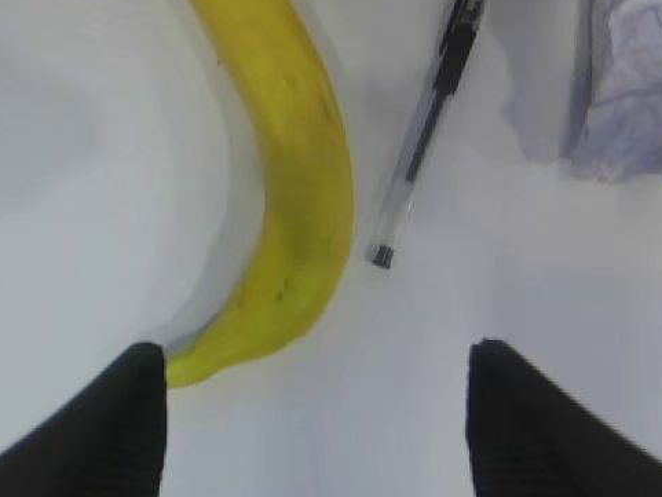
### Q: distance between the surface at [496, 13] and the surface at [0, 496]?
approximately 29.8 cm

### Of the surface at [0, 496] and the surface at [7, 343], which sits deeper in the scene?
the surface at [7, 343]

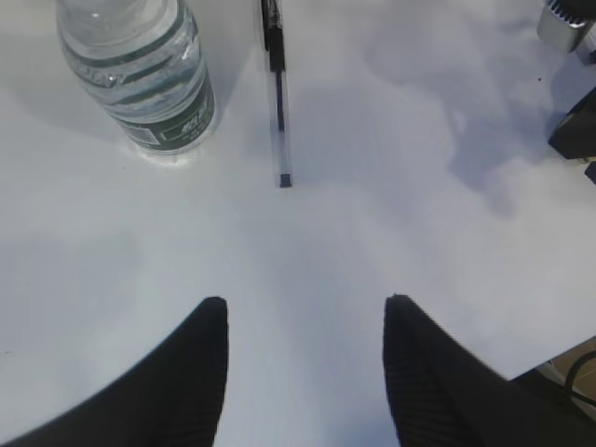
### Q: distance between the surface at [168, 114] and the surface at [380, 344]?
approximately 20.1 cm

### Of the surface at [168, 114] and the surface at [443, 241], which sits deeper in the scene?
the surface at [443, 241]

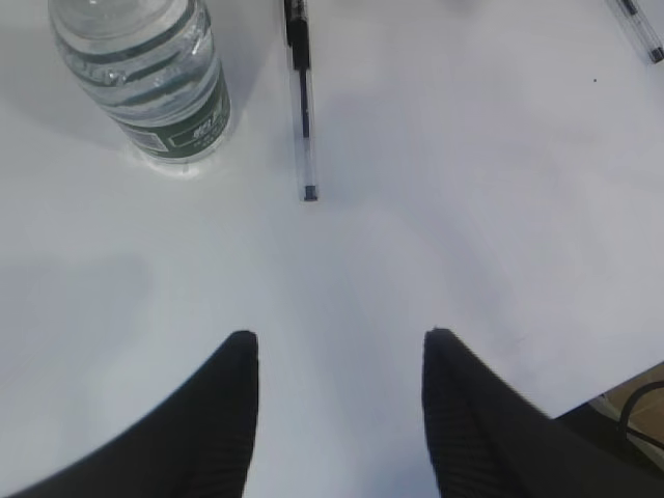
### Q: distance between the surface at [233, 51] and the surface at [549, 252]?
approximately 23.7 cm

### Of the surface at [141, 169] and the surface at [502, 451], which sits deeper in the scene?
the surface at [141, 169]

